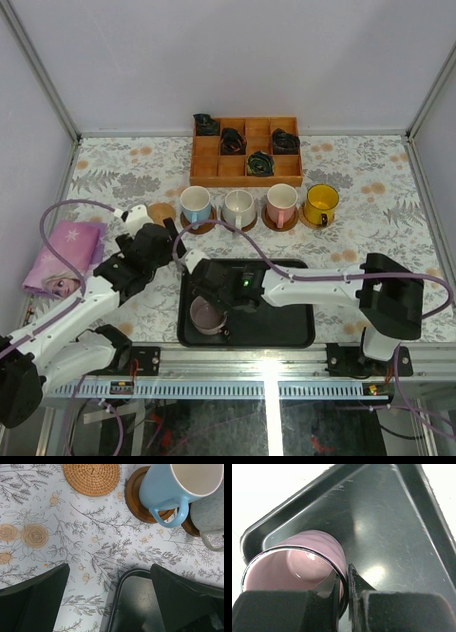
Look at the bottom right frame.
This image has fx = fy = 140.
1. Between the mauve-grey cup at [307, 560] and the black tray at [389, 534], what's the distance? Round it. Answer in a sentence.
I'd say 5 inches.
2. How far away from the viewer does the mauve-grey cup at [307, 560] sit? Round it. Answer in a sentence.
Its depth is about 7 inches.
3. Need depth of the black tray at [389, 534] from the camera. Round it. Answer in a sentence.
That's 8 inches.
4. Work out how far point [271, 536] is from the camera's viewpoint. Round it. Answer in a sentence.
It's about 7 inches away.
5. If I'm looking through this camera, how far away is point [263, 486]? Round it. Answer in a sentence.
That's 7 inches.
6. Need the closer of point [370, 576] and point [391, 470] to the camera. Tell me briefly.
point [391, 470]
